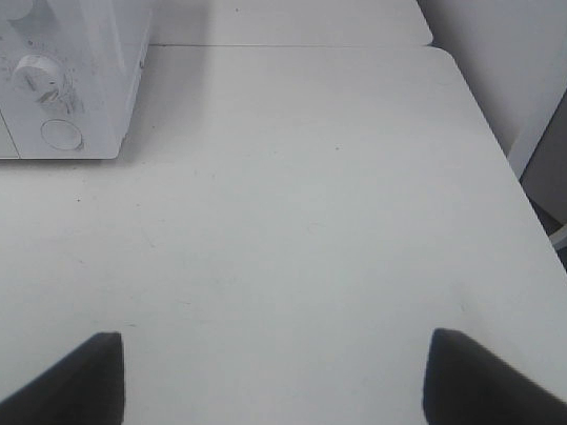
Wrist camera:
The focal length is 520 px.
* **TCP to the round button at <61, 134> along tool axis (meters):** 0.392
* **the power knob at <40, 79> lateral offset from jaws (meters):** 0.183 left
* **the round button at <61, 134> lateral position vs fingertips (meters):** 0.190 left
